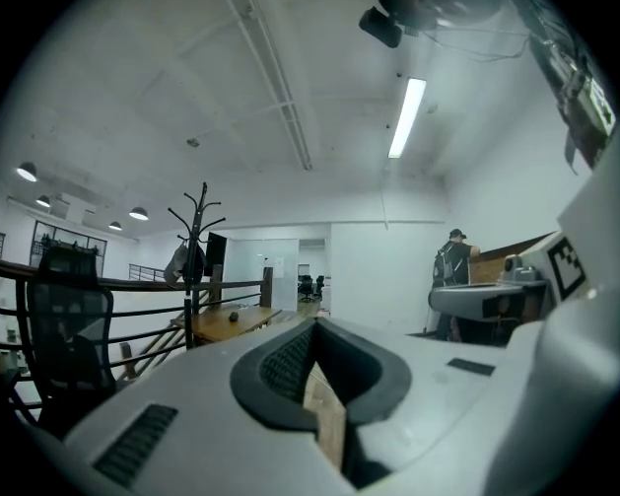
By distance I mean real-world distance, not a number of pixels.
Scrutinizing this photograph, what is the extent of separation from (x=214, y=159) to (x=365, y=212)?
3.597 metres

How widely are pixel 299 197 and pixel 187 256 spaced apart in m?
2.442

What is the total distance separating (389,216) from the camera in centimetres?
252.4

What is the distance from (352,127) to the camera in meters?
1.986

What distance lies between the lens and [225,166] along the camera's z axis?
3.133m

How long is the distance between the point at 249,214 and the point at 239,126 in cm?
174.8

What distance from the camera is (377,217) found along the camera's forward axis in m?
2.564

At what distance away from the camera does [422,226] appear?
241.6 centimetres

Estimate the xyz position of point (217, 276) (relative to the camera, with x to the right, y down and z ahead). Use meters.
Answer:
(-2.154, 0.672, 3.126)

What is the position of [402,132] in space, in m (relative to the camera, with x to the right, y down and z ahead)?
(1.177, -1.465, 1.421)

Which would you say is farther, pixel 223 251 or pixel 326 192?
pixel 223 251

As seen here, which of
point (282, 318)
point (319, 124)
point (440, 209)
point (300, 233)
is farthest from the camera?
point (300, 233)

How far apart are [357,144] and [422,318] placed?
3355 mm

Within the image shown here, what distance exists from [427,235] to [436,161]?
1.455 m

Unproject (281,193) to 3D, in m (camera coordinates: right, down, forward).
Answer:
(-0.604, -1.145, 3.005)

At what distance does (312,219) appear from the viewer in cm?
277.5

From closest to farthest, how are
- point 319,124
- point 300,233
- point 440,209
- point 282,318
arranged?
point 319,124 < point 440,209 < point 282,318 < point 300,233

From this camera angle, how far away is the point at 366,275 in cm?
250.1

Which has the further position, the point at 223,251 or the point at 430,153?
the point at 223,251

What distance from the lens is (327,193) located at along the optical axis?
2819mm

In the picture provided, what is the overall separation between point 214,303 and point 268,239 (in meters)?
3.701

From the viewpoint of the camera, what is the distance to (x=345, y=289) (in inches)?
99.31

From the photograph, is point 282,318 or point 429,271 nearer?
point 429,271
